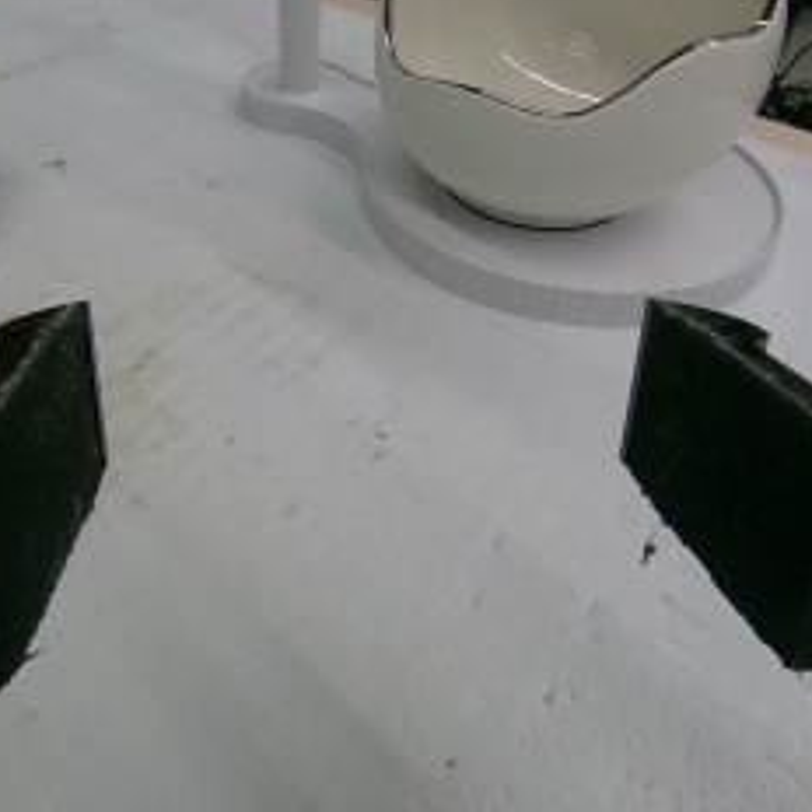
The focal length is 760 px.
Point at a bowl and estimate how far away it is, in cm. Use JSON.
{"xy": [575, 82], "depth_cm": 31.2}
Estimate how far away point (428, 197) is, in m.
0.299
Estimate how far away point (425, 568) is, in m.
0.192
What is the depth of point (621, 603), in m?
0.188
